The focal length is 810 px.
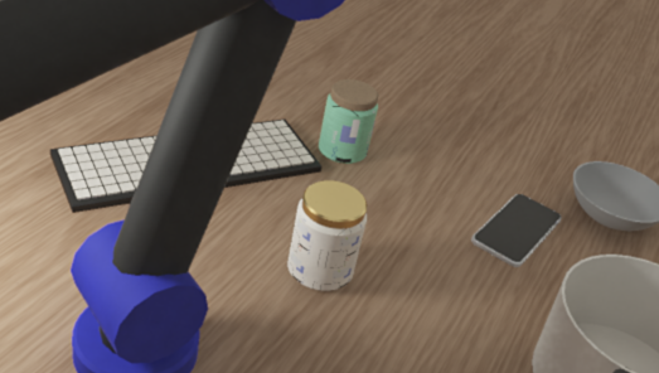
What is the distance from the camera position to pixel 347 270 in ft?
3.217

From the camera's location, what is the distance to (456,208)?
3.864 feet

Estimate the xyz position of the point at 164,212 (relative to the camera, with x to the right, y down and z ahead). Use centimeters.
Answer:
(-15.0, 2.3, 73.6)

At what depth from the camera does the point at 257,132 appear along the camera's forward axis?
1.218 meters

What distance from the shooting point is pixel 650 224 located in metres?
1.158

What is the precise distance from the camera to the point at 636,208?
124.1 centimetres

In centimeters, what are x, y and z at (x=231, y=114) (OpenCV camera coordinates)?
(-8.5, -6.3, 69.9)

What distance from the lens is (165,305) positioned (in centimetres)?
76.9

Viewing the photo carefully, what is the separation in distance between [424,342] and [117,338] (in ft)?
1.209

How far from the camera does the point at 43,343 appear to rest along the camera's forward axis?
860 mm

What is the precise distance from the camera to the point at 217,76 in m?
0.681

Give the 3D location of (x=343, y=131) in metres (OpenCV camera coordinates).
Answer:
(0.020, -0.080, 1.182)

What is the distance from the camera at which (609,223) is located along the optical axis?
1169mm

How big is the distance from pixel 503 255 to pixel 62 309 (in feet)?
1.865

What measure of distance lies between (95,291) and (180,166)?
0.536 feet
